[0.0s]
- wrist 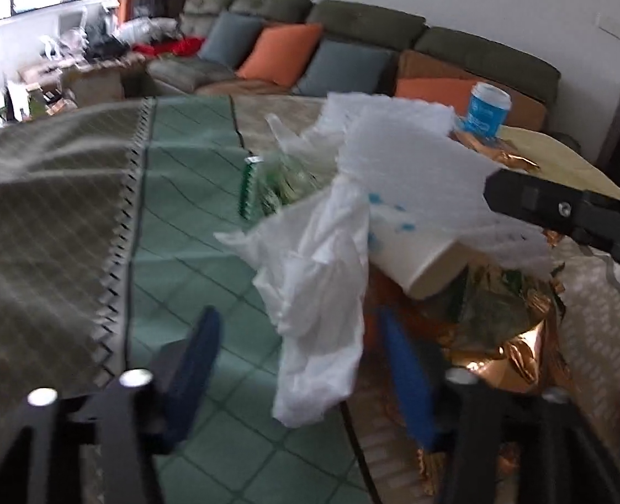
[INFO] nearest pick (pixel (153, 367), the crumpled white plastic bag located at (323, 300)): pixel (153, 367)
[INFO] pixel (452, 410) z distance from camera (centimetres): 6.8
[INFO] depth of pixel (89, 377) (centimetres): 10.1
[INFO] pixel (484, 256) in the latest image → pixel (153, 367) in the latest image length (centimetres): 12.3
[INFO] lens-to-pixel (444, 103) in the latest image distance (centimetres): 113.7
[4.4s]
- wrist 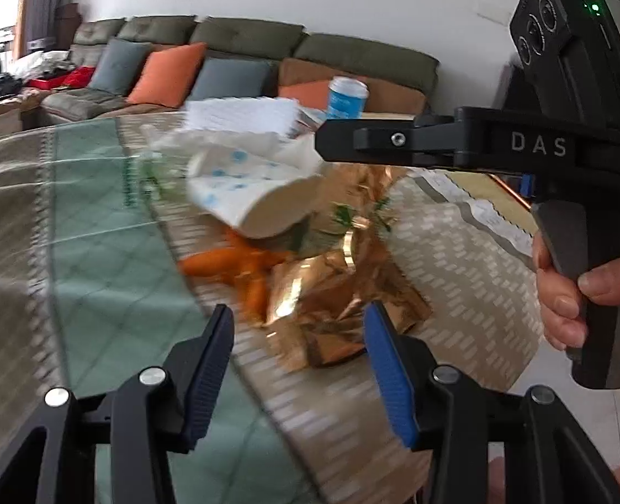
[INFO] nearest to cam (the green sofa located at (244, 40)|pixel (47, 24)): green sofa located at (244, 40)
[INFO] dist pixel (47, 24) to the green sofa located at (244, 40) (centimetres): 246.4
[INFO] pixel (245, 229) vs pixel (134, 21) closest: pixel (245, 229)
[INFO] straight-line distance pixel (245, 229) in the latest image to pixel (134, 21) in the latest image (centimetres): 251.1
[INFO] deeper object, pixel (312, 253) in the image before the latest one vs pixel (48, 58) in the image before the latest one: pixel (48, 58) in the image before the latest one
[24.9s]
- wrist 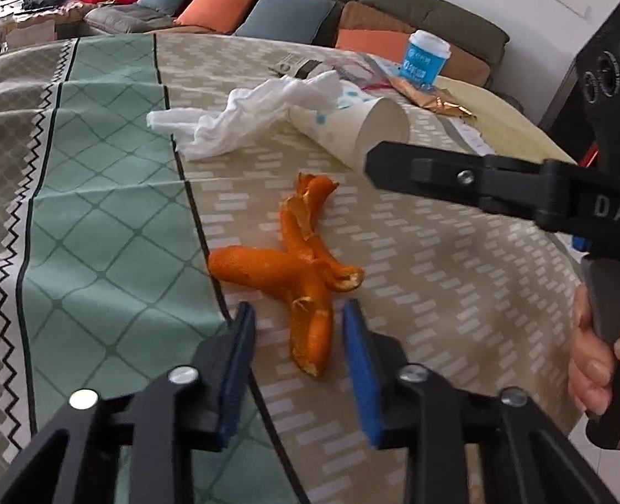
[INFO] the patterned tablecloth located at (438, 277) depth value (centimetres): 17.2
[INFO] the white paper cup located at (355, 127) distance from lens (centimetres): 18.6
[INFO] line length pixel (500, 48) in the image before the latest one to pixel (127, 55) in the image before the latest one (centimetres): 210.1
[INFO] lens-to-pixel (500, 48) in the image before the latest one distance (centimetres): 122.5
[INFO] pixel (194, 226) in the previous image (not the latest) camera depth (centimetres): 21.9
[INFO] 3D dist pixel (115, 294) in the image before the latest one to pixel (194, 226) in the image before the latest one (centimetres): 7.8
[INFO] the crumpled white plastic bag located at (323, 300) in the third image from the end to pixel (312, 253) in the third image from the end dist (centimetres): 1.9
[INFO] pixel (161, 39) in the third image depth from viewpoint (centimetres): 26.5
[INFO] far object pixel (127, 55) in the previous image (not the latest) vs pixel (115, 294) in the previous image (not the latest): pixel (127, 55) in the previous image (not the latest)
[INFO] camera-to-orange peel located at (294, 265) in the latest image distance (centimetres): 12.7
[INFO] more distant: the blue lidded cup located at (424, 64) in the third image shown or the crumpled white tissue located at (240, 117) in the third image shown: blue lidded cup
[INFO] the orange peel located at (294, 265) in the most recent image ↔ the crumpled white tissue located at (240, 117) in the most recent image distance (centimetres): 9.8
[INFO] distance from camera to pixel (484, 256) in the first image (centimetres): 12.5
